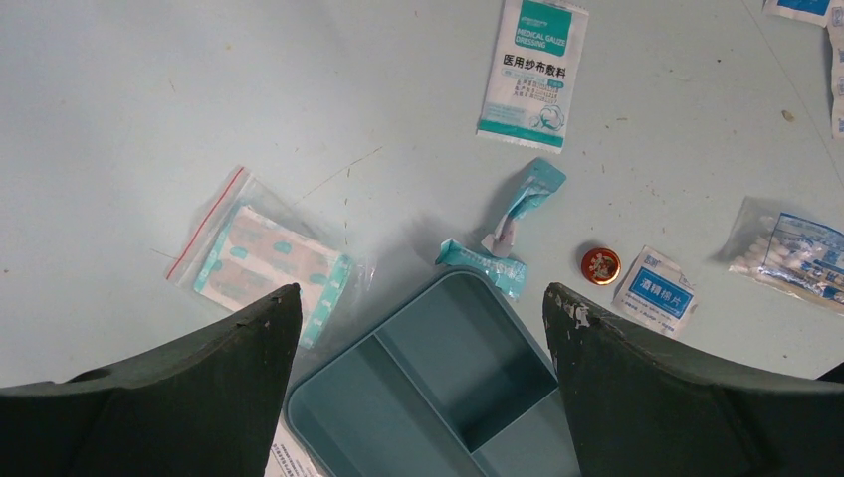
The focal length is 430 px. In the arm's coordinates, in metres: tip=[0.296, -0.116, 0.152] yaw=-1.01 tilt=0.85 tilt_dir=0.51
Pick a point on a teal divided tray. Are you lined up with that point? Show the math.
Teal divided tray: pixel (432, 401)
Where the gripper would land if lowered vertically: (412, 262)
Gap right in the picture ≈ 0.013 m
Gap up in the picture ≈ -0.097 m
Picture right, in the arm's axes = (cos(yaw), sin(yaw)) = (cos(-1.01), sin(-1.01)) = (0.532, -0.847)
Picture up, in the arm's axes = (-sin(yaw), cos(yaw)) = (0.847, 0.532)
Move = gap right · picture right + gap up · picture up = 0.013 · (0.532, -0.847) + (-0.097) · (0.847, 0.532) = (-0.075, -0.063) m
Goal = tip + move = (0.296, -0.116) + (-0.075, -0.063) = (0.221, -0.179) m
Length of the move = √((-0.075)² + (-0.063)²) = 0.098 m
Lined up (within 0.02 m)? 0.098 ≥ 0.02, so no
